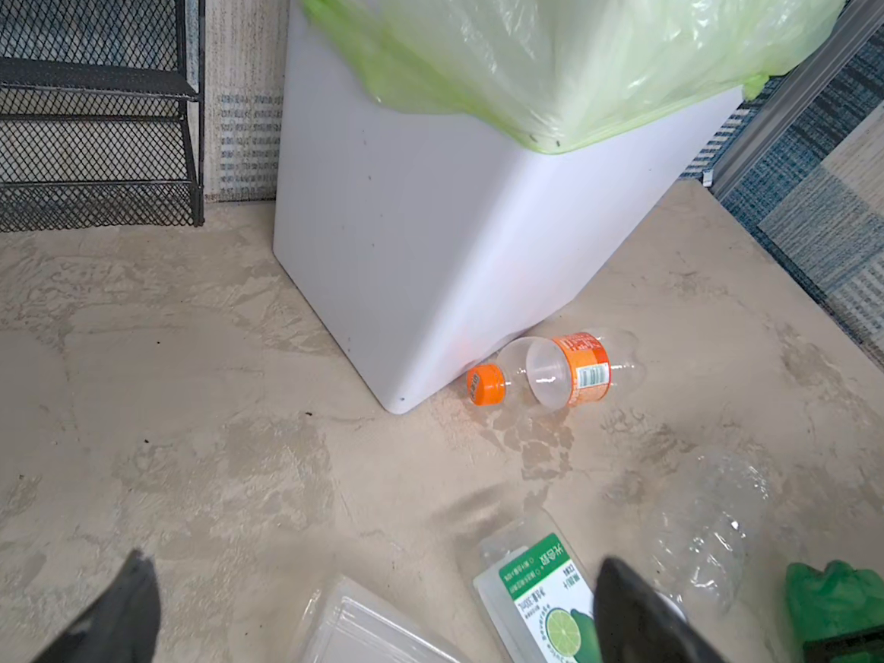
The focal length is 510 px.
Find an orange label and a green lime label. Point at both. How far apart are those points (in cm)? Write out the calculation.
Orange label: pixel (589, 366), depth ~ 41.7 cm
Green lime label: pixel (543, 559), depth ~ 32.9 cm
Difference in the image plane ~ 12.4 cm
Depth difference = 41.7 - 32.9 = 8.8 cm
Total distance = sqrt(difference in the image plane**2 + depth difference**2) = sqrt(12.4**2 + 8.8**2) = 15.2 cm
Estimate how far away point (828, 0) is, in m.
0.291
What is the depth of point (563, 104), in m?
0.203
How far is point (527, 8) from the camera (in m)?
0.196
